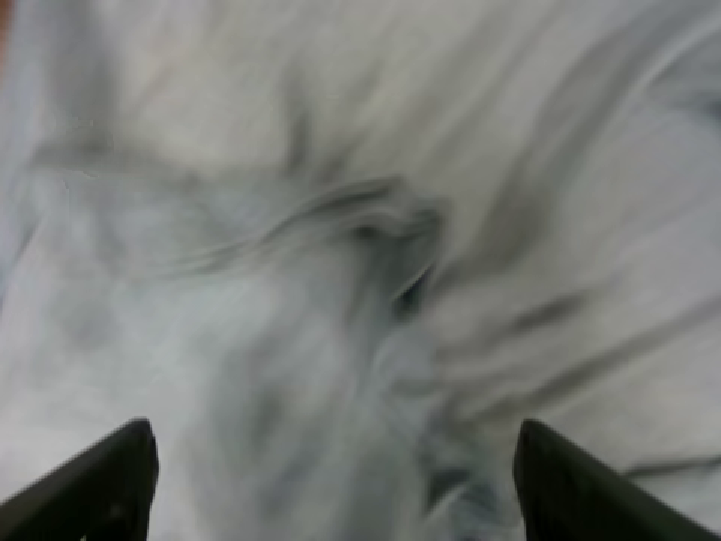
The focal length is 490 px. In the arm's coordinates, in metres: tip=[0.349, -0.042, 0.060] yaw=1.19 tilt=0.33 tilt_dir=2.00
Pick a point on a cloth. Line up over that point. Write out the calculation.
Cloth: at (177, 275)
Going straight down, the gripper lands at: (287, 323)
Error right in the image ≈ -0.034 m
Error up in the image ≈ 0.019 m
Image right, in the arm's axes = (cos(yaw), sin(yaw)) = (cos(1.19), sin(1.19)) = (0.372, 0.928)
Image up, in the arm's axes = (-sin(yaw), cos(yaw)) = (-0.928, 0.372)
Move = error right · image right + error up · image up = -0.034 · (0.372, 0.928) + 0.019 · (-0.928, 0.372) = (-0.030, -0.024) m
Target = tip + move = (0.349, -0.042) + (-0.030, -0.024) = (0.319, -0.066) m
Distance to move = √((-0.030)² + (-0.024)²) = 0.038 m
Lined up before moving (within 0.02 m)? 0.038 ≥ 0.02, so no
